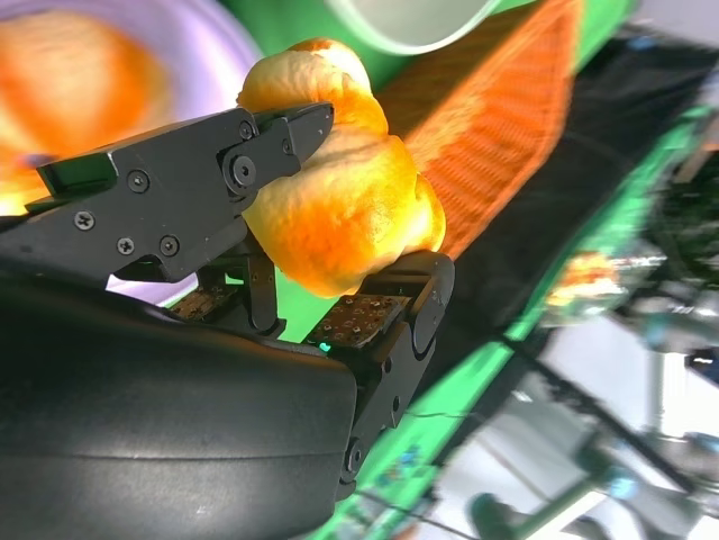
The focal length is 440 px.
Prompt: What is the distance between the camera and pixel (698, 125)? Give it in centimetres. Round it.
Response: 106

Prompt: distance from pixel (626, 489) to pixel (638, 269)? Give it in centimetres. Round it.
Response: 69

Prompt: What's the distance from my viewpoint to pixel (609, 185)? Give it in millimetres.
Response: 936

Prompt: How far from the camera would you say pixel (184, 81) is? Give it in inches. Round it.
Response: 10

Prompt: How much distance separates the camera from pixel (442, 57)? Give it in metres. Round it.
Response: 0.35

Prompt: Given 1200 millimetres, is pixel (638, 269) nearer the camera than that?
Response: Yes.

